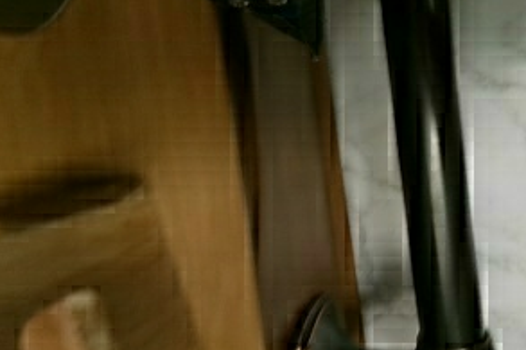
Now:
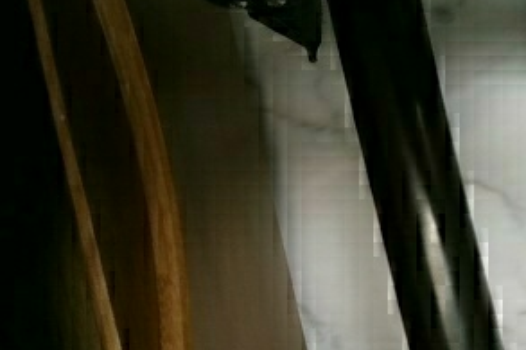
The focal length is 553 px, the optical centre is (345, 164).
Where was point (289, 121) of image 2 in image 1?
hidden
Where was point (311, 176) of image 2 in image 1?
hidden
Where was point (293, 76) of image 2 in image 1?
hidden
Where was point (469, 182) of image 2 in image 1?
out of view
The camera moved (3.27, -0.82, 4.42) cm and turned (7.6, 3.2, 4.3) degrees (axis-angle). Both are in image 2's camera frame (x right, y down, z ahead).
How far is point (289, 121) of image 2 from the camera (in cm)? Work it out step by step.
Match in image 1: hidden, so can't triangulate
Depth by eye ≈ 21.1 cm
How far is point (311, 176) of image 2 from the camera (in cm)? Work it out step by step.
Match in image 1: hidden, so can't triangulate
Depth by eye ≈ 21.1 cm
